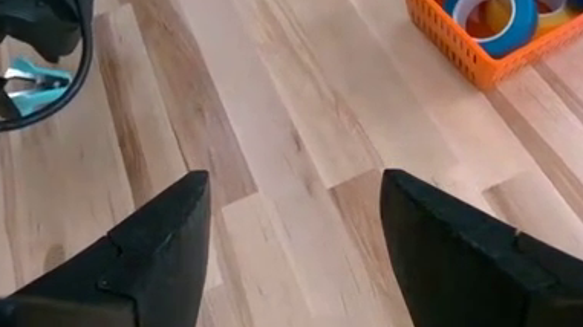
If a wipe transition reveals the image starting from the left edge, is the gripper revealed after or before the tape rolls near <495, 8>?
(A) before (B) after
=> (A) before
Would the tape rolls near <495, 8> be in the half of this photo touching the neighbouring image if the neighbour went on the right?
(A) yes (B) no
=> (A) yes
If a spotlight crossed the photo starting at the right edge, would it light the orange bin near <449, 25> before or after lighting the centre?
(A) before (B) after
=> (A) before
